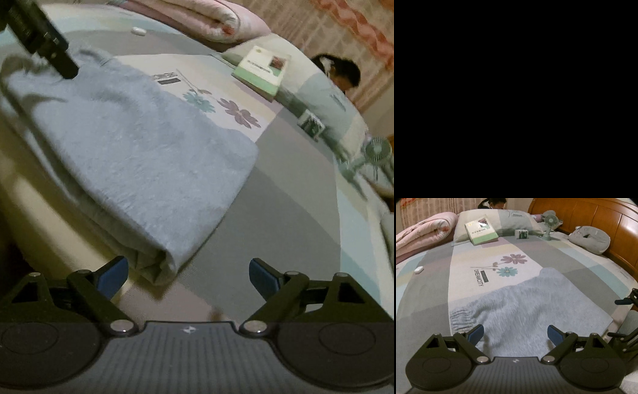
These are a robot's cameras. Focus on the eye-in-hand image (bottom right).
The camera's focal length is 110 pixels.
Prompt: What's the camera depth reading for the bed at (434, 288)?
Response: Judging by eye, the bed at (434, 288) is 30.8 centimeters from the camera.

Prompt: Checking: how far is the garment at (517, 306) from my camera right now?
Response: Along the camera's viewing axis, the garment at (517, 306) is 21.9 centimeters out.

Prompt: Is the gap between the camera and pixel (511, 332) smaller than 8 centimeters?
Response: no

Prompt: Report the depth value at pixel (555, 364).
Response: Looking through the camera, pixel (555, 364) is about 5.4 centimeters away.

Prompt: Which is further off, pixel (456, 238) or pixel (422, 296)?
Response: Between pixel (456, 238) and pixel (422, 296), the more distant from the lens is pixel (456, 238).

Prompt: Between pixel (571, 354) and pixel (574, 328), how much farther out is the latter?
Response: Subtracting the depth of pixel (571, 354) from that of pixel (574, 328) gives 14.5 centimeters.

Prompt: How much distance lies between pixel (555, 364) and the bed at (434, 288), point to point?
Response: A straight line from pixel (555, 364) to the bed at (434, 288) would be 40.0 centimeters long.

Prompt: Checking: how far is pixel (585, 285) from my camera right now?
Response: The estimated depth of pixel (585, 285) from the camera is 34.8 centimeters.

